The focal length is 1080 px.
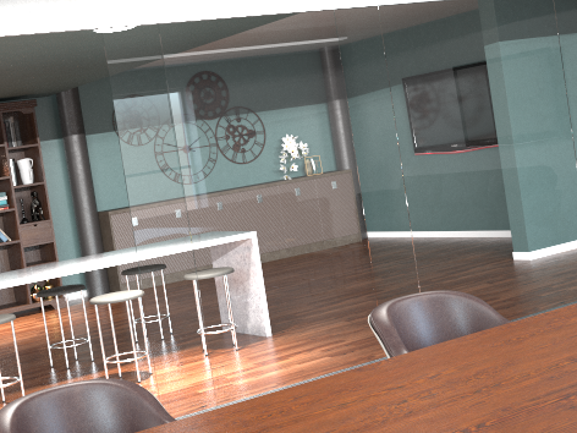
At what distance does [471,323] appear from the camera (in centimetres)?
319

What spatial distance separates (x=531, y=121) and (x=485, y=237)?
29.2 inches

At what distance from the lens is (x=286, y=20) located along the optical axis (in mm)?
5284

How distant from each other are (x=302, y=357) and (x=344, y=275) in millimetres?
464

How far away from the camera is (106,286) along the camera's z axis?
424 inches

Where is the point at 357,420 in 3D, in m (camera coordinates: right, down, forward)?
(0.14, 0.40, 2.15)

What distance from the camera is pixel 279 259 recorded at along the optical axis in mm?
5238

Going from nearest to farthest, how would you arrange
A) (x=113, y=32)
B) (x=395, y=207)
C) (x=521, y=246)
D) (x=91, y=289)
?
1. (x=113, y=32)
2. (x=395, y=207)
3. (x=521, y=246)
4. (x=91, y=289)

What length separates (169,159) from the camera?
4.95m

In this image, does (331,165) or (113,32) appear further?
(331,165)

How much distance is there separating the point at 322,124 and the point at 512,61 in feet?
4.44

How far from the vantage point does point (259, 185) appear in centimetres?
519

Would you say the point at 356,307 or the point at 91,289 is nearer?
the point at 356,307

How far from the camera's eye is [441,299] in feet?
10.5

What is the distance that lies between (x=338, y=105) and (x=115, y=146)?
5.99 metres

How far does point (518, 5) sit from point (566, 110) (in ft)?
2.23

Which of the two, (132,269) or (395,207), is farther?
(132,269)

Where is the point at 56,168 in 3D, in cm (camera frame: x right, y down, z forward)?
(-231, -48, 1074)

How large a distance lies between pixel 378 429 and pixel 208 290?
302cm

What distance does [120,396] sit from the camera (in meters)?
2.63

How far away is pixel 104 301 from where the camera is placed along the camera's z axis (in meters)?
6.23

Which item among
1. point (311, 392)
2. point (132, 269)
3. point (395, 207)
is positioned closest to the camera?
point (311, 392)

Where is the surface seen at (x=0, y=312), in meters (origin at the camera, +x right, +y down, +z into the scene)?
(-2.64, 0.88, 9.91)
